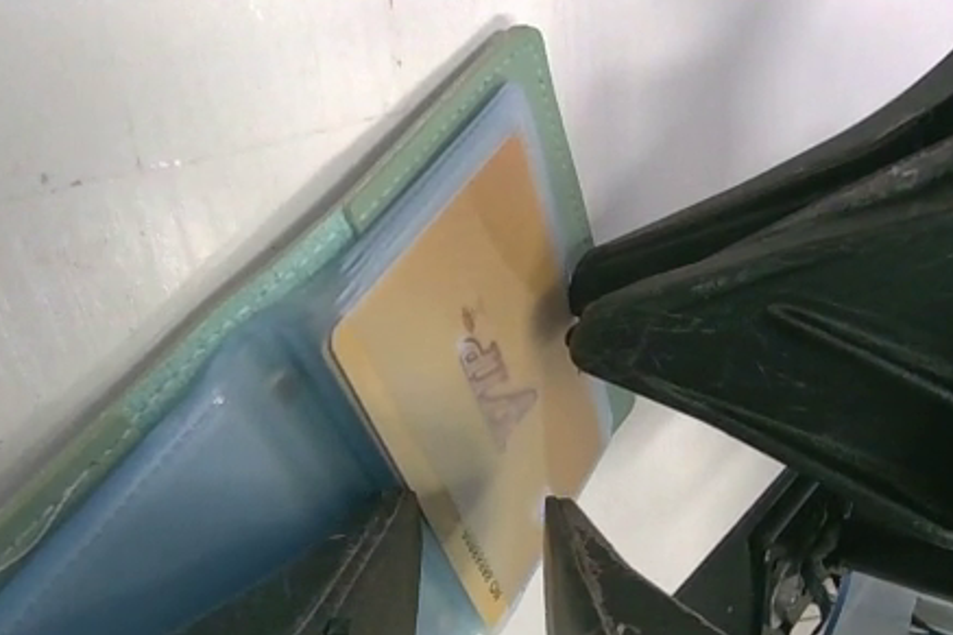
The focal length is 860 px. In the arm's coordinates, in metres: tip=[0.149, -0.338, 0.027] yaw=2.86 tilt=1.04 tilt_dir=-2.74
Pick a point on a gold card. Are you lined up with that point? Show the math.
Gold card: pixel (452, 354)
Where the gripper would land if lowered straight down: (446, 494)
Gap right in the image ≈ 0.001 m
Gap up in the image ≈ 0.026 m
Image right, in the arm's axes = (cos(yaw), sin(yaw)) = (cos(2.86), sin(2.86)) = (-0.961, 0.278)
Image up, in the arm's axes = (-sin(yaw), cos(yaw)) = (-0.278, -0.961)
Move = gap right × image right + gap up × image up = 0.001 × (-0.961, 0.278) + 0.026 × (-0.278, -0.961) = (-0.008, -0.025) m
New position = tip + move = (0.149, -0.338) + (-0.008, -0.025) = (0.141, -0.363) m
Length of the move = √((-0.008)² + (-0.025)²) = 0.026 m
Lined up (within 0.02 m)? 0.026 ≥ 0.02, so no
